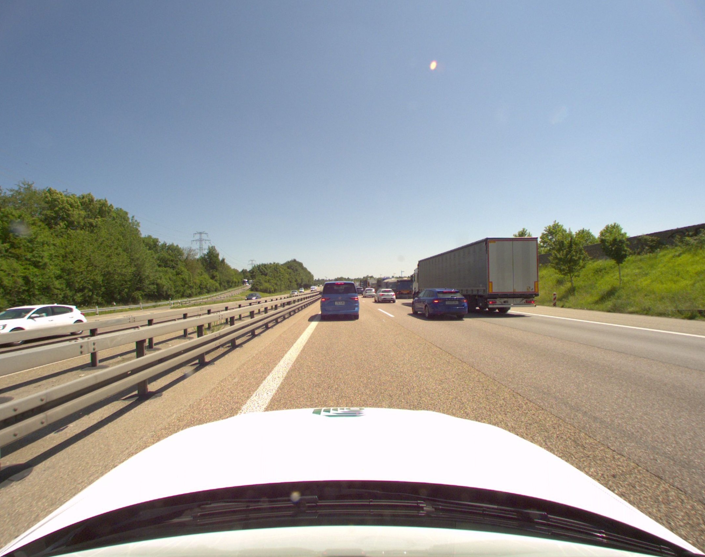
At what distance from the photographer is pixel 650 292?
21685 millimetres

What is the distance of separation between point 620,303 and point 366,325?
15380 millimetres

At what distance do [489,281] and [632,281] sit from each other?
610 inches

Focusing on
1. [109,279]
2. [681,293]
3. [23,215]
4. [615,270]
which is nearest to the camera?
[681,293]

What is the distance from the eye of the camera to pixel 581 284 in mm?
30088

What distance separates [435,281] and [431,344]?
16.9 metres

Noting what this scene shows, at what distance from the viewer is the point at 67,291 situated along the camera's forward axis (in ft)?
122

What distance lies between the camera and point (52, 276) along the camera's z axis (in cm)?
3458

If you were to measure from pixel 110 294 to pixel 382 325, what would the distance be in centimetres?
5161

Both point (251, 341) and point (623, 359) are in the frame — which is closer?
point (623, 359)

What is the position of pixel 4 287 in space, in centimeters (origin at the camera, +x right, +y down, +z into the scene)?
(-3304, 80, 2826)

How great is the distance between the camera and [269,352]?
25.0 ft

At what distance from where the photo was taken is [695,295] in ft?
59.3

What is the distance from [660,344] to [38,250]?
51040mm

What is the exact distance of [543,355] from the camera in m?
7.12

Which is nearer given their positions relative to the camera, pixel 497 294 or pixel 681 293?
pixel 497 294

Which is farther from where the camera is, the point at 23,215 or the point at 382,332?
the point at 23,215

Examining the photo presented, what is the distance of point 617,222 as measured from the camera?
217 feet

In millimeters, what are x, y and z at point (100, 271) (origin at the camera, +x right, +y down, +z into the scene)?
(-35335, -903, 42552)

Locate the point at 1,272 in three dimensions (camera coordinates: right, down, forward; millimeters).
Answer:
(-34429, -554, 29231)

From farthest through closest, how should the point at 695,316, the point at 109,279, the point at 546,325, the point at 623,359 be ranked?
the point at 109,279 → the point at 695,316 → the point at 546,325 → the point at 623,359

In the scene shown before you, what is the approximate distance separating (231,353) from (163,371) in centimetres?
331

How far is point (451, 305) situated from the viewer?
14.4 m
